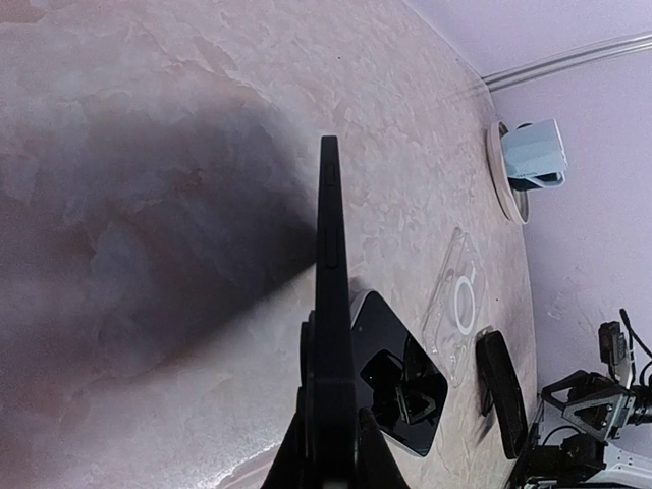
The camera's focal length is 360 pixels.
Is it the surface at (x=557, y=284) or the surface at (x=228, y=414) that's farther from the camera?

The surface at (x=557, y=284).

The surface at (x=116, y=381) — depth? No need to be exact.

About 108mm.

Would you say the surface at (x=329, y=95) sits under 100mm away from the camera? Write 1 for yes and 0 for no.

0

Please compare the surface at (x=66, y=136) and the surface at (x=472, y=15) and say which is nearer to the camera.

The surface at (x=66, y=136).

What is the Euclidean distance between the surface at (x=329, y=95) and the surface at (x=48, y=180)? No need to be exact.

About 182mm.

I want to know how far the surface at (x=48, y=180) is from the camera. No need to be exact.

About 99mm.

